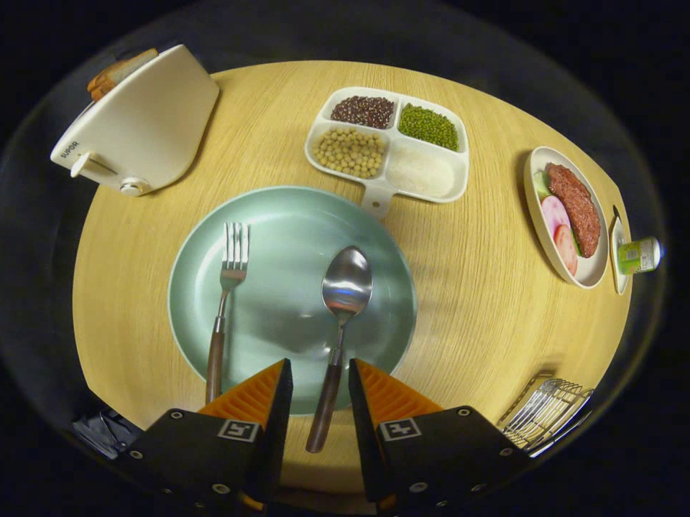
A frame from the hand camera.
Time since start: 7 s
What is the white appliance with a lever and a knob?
It is a toaster.
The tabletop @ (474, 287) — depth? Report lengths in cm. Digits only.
19.9
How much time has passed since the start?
7 seconds
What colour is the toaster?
The toaster is white.
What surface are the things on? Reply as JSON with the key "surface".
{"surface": "light wood-grain table"}
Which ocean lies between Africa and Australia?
The Indian Ocean lies between Africa and Australia.
